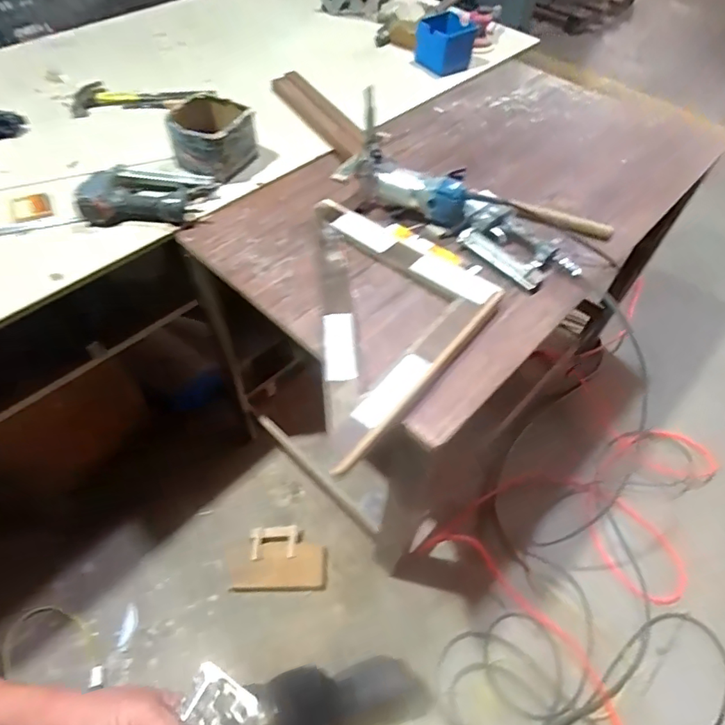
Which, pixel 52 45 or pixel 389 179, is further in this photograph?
pixel 52 45

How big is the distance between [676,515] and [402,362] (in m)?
1.252

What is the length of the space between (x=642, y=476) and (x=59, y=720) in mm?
1631

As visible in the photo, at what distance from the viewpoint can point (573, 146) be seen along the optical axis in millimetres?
1163

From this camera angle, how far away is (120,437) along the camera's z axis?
1352 millimetres

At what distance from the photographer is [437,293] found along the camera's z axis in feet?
2.880

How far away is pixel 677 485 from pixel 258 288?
145.5cm

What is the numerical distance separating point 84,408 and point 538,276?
1114mm

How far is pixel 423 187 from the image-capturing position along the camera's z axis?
96.8 cm

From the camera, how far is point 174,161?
3.436ft

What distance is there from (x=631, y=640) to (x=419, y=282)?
1.124m

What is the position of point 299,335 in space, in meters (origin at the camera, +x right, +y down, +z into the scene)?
(-0.107, -0.046, 0.826)

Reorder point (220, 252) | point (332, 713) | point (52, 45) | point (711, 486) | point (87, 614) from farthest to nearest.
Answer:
point (711, 486)
point (52, 45)
point (87, 614)
point (332, 713)
point (220, 252)

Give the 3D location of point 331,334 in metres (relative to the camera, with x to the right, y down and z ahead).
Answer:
(-0.051, -0.046, 0.802)

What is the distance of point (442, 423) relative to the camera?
0.729m

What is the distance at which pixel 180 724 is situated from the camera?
38.7 centimetres

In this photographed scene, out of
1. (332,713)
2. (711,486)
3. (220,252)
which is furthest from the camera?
(711,486)

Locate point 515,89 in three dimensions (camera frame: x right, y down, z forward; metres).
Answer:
(0.442, -0.786, 1.406)

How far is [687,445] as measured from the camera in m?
1.595

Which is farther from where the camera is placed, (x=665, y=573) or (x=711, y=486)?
(x=711, y=486)

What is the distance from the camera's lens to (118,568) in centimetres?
132.4

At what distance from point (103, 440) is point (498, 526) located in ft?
3.731

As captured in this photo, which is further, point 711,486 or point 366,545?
point 711,486
